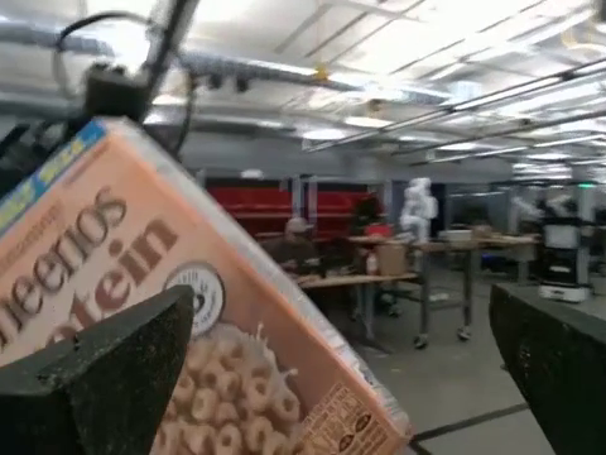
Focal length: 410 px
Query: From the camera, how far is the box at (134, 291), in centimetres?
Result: Estimated at 25.4 centimetres.
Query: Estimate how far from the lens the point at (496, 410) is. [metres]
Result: It's roughly 2.584 metres from the lens.
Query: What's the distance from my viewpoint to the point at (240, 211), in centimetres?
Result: Roughly 453.9 centimetres from the viewpoint.
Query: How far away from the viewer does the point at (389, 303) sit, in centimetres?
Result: It's about 469.9 centimetres away.
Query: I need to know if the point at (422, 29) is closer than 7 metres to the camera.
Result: Yes
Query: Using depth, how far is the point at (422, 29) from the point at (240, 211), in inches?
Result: Close to 101.0 inches.
